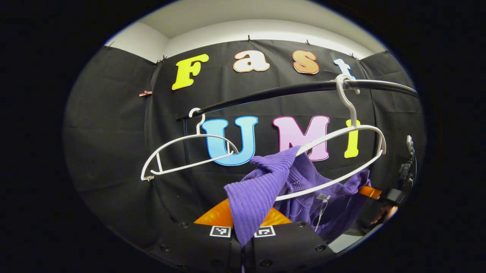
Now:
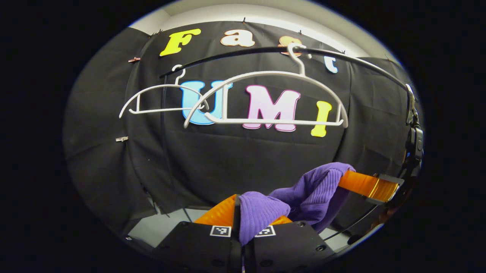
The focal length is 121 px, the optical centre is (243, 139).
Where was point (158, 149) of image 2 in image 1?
[187, 188]
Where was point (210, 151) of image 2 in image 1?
hidden
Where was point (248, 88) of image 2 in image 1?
[275, 121]
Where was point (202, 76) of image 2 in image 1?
[224, 112]
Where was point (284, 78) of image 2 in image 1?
[311, 104]
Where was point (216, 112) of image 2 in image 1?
[245, 152]
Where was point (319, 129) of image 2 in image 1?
[351, 149]
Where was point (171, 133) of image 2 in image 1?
[199, 174]
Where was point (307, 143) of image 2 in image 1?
[341, 166]
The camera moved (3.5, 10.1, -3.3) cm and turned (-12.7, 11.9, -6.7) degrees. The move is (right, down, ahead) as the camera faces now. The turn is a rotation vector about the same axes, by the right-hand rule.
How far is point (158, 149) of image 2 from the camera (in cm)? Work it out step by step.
Same point in image 1: (187, 188)
Lens distortion: too large to triangulate
Depth: about 75.7 cm
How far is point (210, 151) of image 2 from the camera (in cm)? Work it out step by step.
Same point in image 1: hidden, so can't triangulate
Depth: about 76.3 cm
